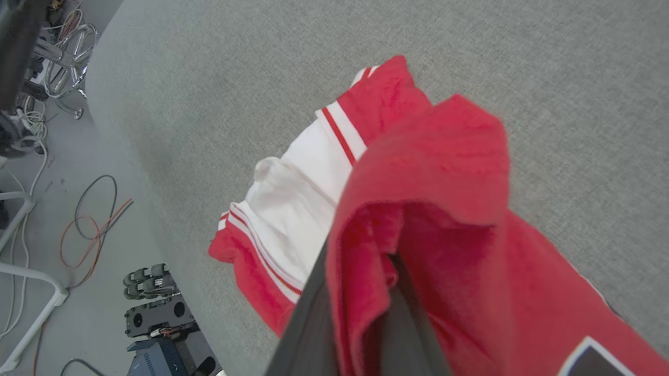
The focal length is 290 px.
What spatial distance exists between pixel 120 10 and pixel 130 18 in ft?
0.148

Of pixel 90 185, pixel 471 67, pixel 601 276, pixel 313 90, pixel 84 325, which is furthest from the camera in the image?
pixel 90 185

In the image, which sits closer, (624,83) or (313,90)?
(624,83)

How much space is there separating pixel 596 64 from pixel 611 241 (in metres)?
0.095

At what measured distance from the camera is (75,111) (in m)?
1.181

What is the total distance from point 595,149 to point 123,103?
1.451ft

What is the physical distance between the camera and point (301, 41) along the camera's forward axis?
0.230 meters

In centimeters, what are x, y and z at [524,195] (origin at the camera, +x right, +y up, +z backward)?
(10.0, -0.4, -14.5)

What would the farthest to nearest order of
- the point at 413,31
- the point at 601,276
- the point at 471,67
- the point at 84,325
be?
the point at 84,325 → the point at 413,31 → the point at 471,67 → the point at 601,276

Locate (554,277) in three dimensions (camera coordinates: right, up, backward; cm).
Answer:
(9.9, -4.0, -12.1)

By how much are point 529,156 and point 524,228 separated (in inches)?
1.62

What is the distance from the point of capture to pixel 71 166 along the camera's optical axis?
1.118m

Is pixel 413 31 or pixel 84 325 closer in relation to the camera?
pixel 413 31

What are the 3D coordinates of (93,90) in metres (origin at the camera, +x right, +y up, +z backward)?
(-0.324, 0.132, -0.387)

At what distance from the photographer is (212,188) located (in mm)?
248

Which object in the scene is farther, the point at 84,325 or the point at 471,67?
the point at 84,325

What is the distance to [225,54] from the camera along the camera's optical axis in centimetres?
26.7

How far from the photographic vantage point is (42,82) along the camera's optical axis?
1.378 m

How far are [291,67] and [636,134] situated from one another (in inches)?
8.67

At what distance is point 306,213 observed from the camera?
0.556ft

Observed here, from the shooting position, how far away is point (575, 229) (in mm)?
133

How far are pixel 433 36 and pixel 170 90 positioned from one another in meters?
0.260

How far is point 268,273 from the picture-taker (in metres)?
0.183
